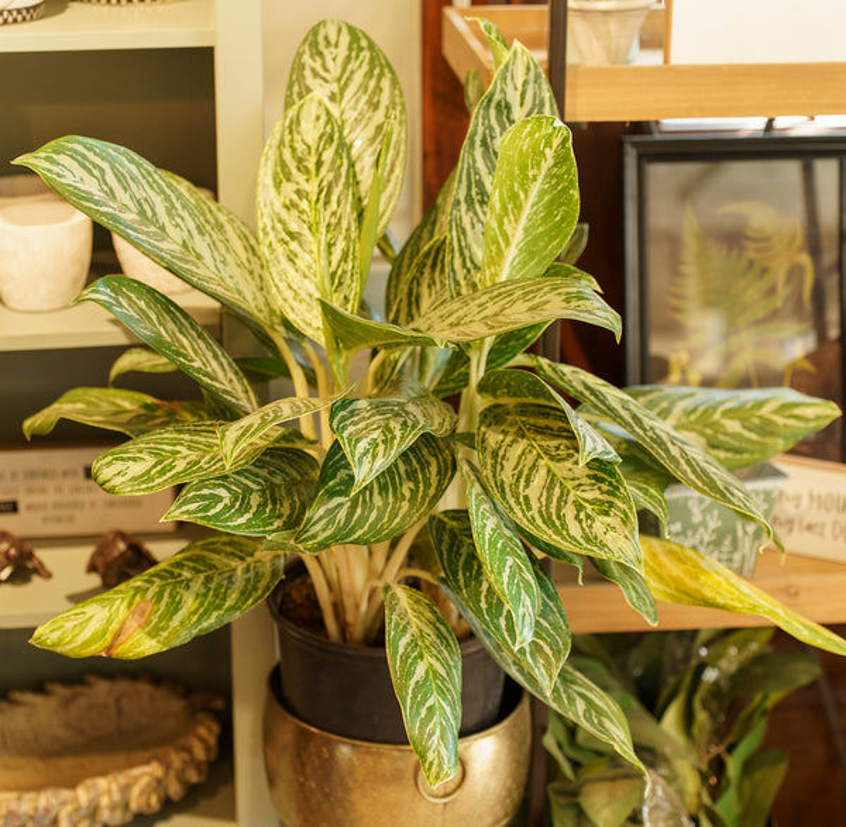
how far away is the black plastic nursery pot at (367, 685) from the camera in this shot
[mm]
About 1445 mm.
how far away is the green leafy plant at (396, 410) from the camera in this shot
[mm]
About 1268 mm.
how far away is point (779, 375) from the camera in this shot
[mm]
About 1718 mm.
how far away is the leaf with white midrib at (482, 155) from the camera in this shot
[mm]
About 1341 mm.
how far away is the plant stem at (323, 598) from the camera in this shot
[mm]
About 1481 mm.
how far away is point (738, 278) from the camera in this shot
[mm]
About 1707 mm.
